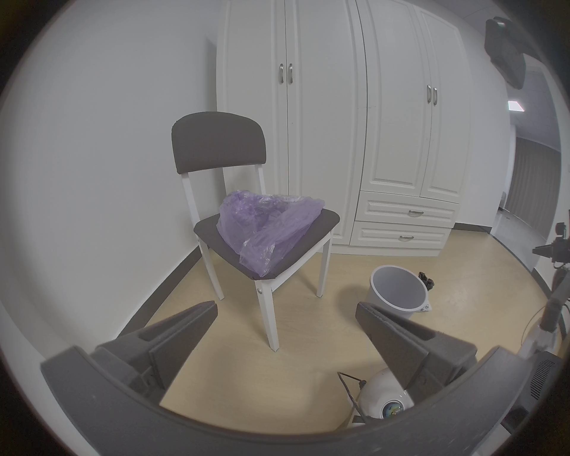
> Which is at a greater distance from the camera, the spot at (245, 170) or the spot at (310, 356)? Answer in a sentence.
From the camera's viewpoint, the farther of the spot at (245, 170) and the spot at (310, 356) is the spot at (245, 170).
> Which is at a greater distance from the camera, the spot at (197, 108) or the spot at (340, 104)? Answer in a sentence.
From the camera's viewpoint, the farther of the spot at (197, 108) and the spot at (340, 104) is the spot at (197, 108).
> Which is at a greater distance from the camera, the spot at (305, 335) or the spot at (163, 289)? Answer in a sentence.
From the camera's viewpoint, the farther of the spot at (305, 335) and the spot at (163, 289) is the spot at (163, 289).
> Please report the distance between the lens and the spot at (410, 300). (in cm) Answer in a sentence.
The spot at (410, 300) appears at a camera distance of 47.8 cm.
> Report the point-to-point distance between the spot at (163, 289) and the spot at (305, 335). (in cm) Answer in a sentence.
A straight line from the spot at (163, 289) to the spot at (305, 335) would be 74.7 cm long.
